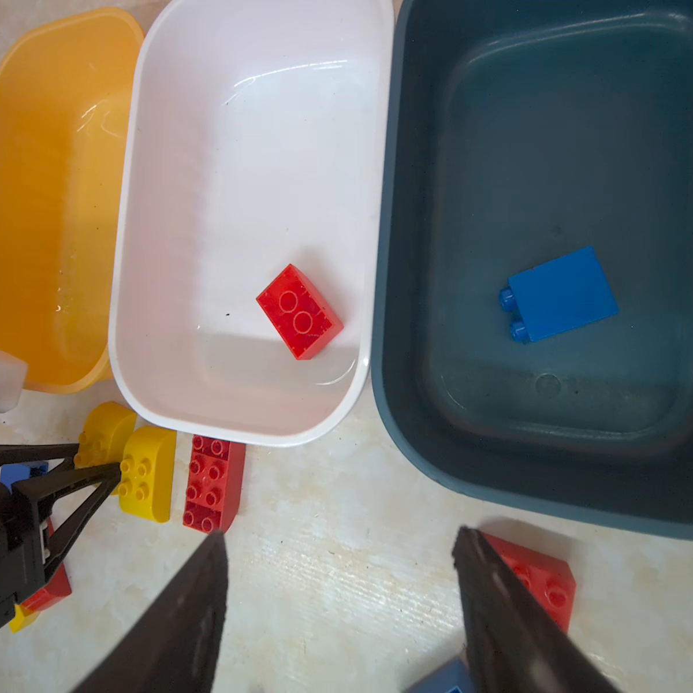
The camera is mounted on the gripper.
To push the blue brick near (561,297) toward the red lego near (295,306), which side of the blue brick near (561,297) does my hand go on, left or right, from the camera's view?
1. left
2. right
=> 2. right
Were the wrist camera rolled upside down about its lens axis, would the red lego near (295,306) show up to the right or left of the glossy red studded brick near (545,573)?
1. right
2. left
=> 1. right
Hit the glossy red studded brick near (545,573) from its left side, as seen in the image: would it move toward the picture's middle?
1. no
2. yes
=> 1. no
